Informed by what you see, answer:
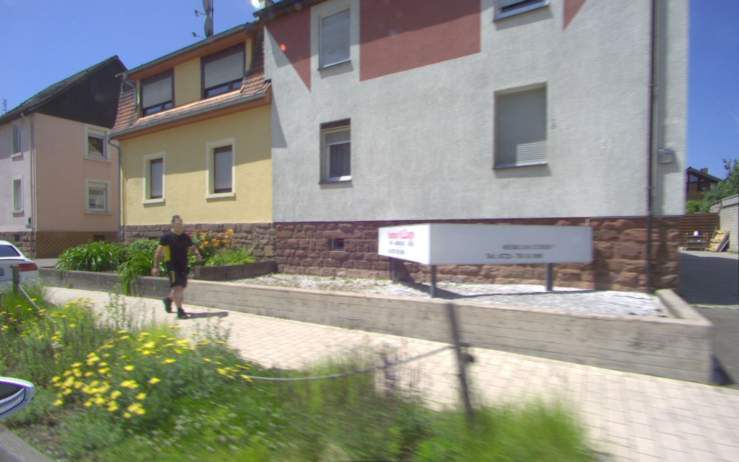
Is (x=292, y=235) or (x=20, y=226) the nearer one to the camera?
(x=292, y=235)

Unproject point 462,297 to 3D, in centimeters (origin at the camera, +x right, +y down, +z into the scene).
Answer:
(145, 89, 590)

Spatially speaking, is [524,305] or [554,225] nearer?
[524,305]

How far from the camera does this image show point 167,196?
13.1m

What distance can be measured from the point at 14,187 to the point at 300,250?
20.3 m

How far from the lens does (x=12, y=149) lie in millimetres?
20583

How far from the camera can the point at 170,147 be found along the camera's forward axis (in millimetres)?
13087

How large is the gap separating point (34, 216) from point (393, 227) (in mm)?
20169

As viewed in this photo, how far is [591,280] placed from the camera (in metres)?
6.59

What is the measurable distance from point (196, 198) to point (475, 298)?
10.0m

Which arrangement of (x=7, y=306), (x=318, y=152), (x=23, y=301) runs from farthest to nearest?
(x=318, y=152) > (x=23, y=301) > (x=7, y=306)

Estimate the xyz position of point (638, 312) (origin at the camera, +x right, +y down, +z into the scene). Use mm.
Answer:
(3516, 930, 4946)

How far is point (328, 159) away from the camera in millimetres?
9835

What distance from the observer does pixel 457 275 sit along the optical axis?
25.6ft

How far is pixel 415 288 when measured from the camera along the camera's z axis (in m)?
7.14

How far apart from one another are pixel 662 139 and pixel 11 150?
28381 mm

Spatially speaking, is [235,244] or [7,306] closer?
[7,306]

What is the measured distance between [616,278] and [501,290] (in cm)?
191

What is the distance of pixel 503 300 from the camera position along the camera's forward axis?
5.64m

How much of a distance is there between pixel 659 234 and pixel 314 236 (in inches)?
281

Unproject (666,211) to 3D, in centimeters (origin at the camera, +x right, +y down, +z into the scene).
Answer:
(474, -42, 604)

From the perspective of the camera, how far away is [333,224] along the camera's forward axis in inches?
372

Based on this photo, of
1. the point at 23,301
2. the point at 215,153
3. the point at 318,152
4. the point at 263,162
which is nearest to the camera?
the point at 23,301
